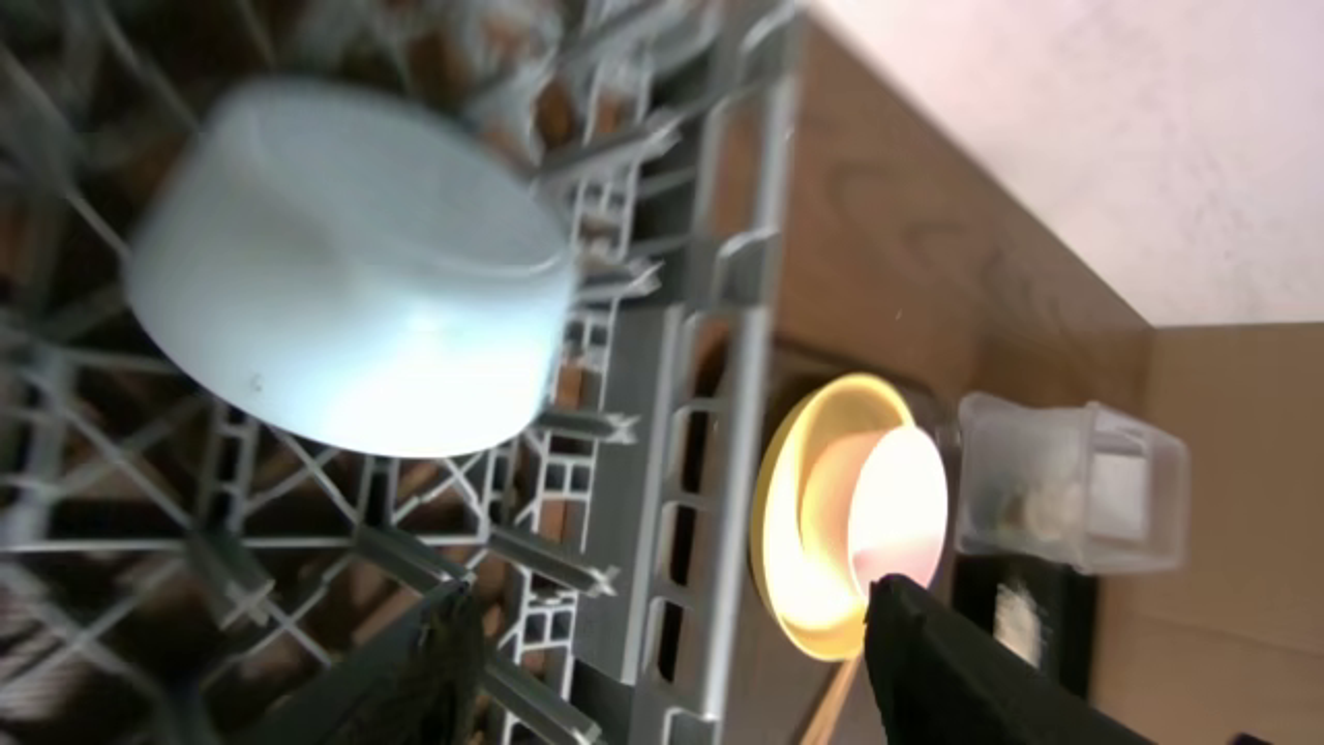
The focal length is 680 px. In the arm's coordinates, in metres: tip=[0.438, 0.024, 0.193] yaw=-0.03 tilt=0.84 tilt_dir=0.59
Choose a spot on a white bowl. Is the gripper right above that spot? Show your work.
White bowl: at (352, 267)
Going straight down, the gripper lands at: (304, 463)
Offset right in the image ≈ -0.014 m, ignoring height (the point only appears right of the landing spot because of the viewpoint)
Offset up in the image ≈ 0.057 m
Image right, in the arm's axes = (cos(yaw), sin(yaw)) = (cos(-0.03), sin(-0.03)) = (1.000, -0.030)
Image up, in the arm's axes = (-sin(yaw), cos(yaw)) = (0.030, 1.000)
Move = offset right · image right + offset up · image up = -0.014 · (1.000, -0.030) + 0.057 · (0.030, 1.000) = (-0.012, 0.057) m
Goal = tip + move = (0.438, 0.024) + (-0.012, 0.057) = (0.426, 0.081) m
Distance to move = √((-0.012)² + 0.057²) = 0.058 m
Lined up (within 0.02 m)? 0.058 ≥ 0.02, so no
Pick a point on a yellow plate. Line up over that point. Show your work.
Yellow plate: at (857, 404)
Going straight down, the gripper lands at: (304, 463)
Offset right in the image ≈ 0.340 m
Offset up in the image ≈ 0.013 m
Image right, in the arm's axes = (cos(yaw), sin(yaw)) = (cos(-0.03), sin(-0.03)) = (1.000, -0.030)
Image up, in the arm's axes = (-sin(yaw), cos(yaw)) = (0.030, 1.000)
Move = offset right · image right + offset up · image up = 0.340 · (1.000, -0.030) + 0.013 · (0.030, 1.000) = (0.340, 0.003) m
Goal = tip + move = (0.438, 0.024) + (0.340, 0.003) = (0.778, 0.027) m
Distance to move = √(0.340² + 0.003²) = 0.340 m
Lined up before the move (within 0.02 m)? 0.340 ≥ 0.02, so no
